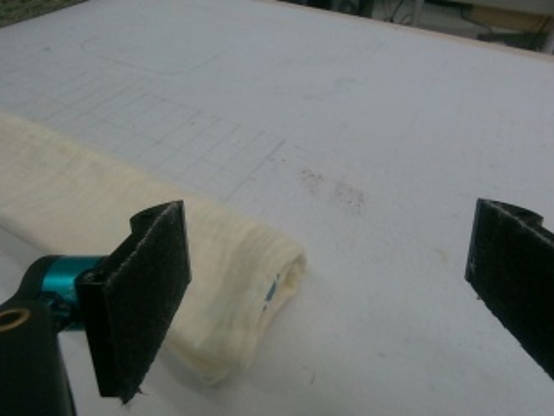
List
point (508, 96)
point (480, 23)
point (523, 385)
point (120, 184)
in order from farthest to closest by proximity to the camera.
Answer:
point (480, 23) → point (508, 96) → point (120, 184) → point (523, 385)

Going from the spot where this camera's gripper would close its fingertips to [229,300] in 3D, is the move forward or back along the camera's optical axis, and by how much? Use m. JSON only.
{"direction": "forward", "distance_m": 0.046}

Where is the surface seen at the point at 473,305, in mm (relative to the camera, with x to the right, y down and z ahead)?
(96, 48, 179)

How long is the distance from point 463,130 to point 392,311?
175mm

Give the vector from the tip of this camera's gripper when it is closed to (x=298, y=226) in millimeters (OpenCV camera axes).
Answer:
(0, 2, 103)

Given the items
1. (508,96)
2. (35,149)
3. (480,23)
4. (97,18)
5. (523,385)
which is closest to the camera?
(523,385)

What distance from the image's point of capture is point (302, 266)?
0.600 ft

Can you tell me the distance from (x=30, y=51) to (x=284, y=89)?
0.274 m

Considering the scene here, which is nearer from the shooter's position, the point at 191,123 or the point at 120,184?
the point at 120,184

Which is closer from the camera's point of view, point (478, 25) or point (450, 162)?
point (450, 162)

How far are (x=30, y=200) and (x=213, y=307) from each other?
0.126 m

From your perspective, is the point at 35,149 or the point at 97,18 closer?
the point at 35,149

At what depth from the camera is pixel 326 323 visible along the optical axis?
17.4 centimetres

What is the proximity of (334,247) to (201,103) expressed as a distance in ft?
0.586

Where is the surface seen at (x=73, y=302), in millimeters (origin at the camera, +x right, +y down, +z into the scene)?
(-38, 18, 72)

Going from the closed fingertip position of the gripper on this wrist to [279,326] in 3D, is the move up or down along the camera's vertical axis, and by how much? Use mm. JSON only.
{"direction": "down", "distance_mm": 46}

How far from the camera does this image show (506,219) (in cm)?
8.5

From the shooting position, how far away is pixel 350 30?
428 millimetres

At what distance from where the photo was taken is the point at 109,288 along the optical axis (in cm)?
6.5

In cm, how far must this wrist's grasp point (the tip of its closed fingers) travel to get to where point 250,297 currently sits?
5.7

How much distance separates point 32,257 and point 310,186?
0.161m

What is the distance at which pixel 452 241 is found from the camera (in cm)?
20.6

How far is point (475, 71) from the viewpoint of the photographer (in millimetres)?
354

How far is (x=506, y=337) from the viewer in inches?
6.59

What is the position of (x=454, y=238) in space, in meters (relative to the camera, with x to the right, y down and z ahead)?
(0.100, 0.017, 0.208)

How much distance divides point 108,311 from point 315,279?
13.6 centimetres

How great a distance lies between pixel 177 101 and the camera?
31.6 cm
